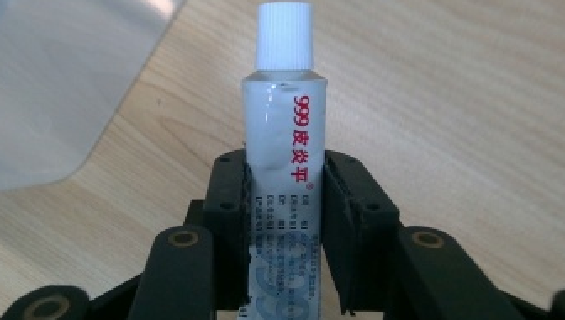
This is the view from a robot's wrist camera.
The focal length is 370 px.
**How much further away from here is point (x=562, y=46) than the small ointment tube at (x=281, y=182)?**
0.078m

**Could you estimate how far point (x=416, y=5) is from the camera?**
0.168m

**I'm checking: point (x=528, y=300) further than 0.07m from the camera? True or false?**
true

